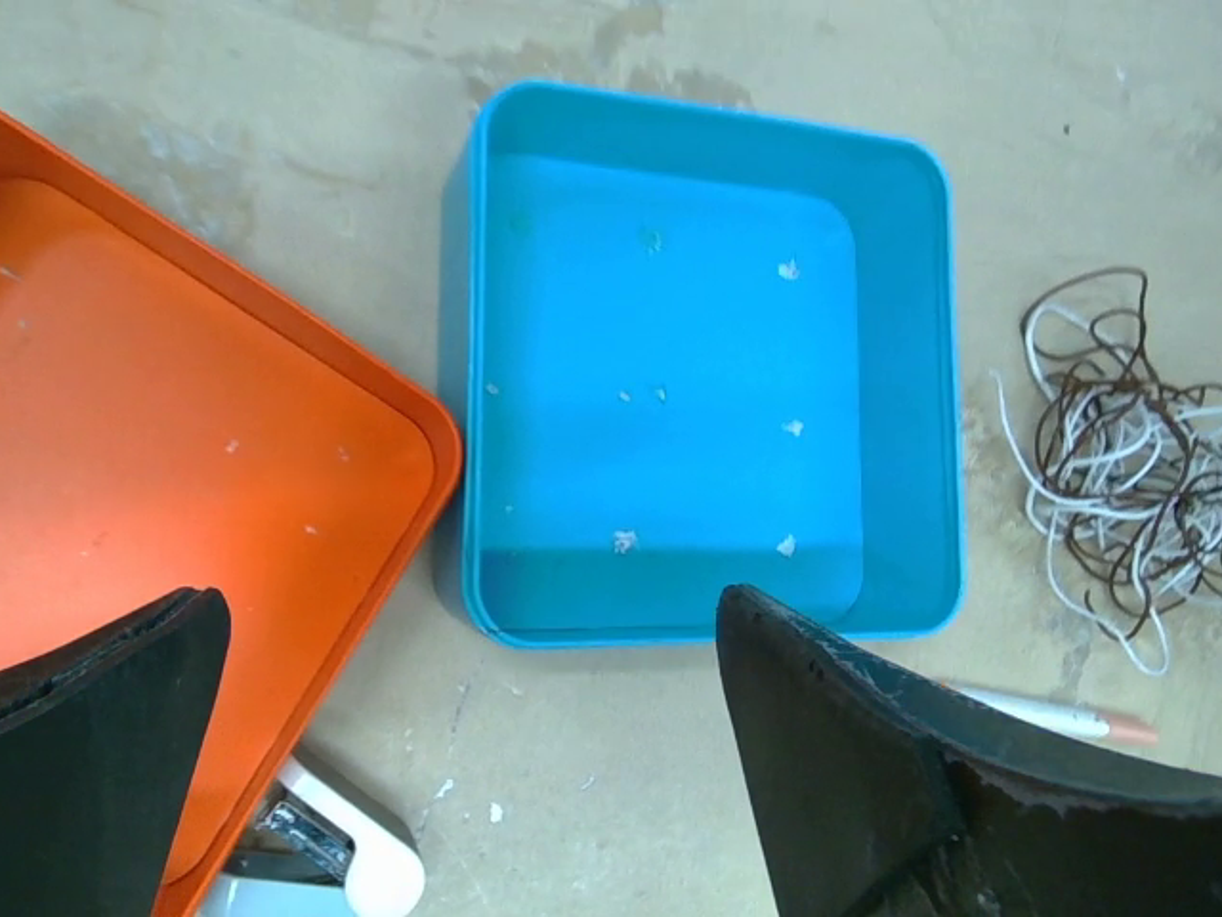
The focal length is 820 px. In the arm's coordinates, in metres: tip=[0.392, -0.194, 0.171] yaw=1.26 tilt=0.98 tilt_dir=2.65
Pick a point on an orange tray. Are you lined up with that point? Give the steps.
Orange tray: at (29, 415)
Where the gripper would land if it went straight down: (389, 589)
Offset right in the picture: about -0.115 m
Offset up in the picture: about 0.055 m
Picture right, in the arm's axes = (cos(yaw), sin(yaw)) = (cos(1.26), sin(1.26)) = (0.306, 0.952)
Picture up, in the arm's axes = (-sin(yaw), cos(yaw)) = (-0.952, 0.306)
Move = offset right * picture right + offset up * picture up = -0.115 * (0.306, 0.952) + 0.055 * (-0.952, 0.306) = (-0.088, -0.093) m
Target = tip + move = (0.392, -0.194) + (-0.088, -0.093) = (0.304, -0.287) m
Distance to move = sqrt((-0.088)^2 + (-0.093)^2) = 0.128 m
Lined up (within 0.02 m)? 0.128 >= 0.02, so no
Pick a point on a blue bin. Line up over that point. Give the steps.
Blue bin: at (697, 383)
Where the gripper would land if it went straight down: (389, 589)
Offset right in the picture: about 0.128 m
Offset up in the picture: about 0.082 m
Picture right, in the arm's axes = (cos(yaw), sin(yaw)) = (cos(1.26), sin(1.26)) = (0.306, 0.952)
Picture up, in the arm's axes = (-sin(yaw), cos(yaw)) = (-0.952, 0.306)
Move = offset right * picture right + offset up * picture up = 0.128 * (0.306, 0.952) + 0.082 * (-0.952, 0.306) = (-0.039, 0.147) m
Target = tip + move = (0.392, -0.194) + (-0.039, 0.147) = (0.353, -0.047) m
Distance to move = sqrt((-0.039)^2 + 0.147^2) = 0.152 m
Already lined up (within 0.02 m)? 0.152 >= 0.02, so no
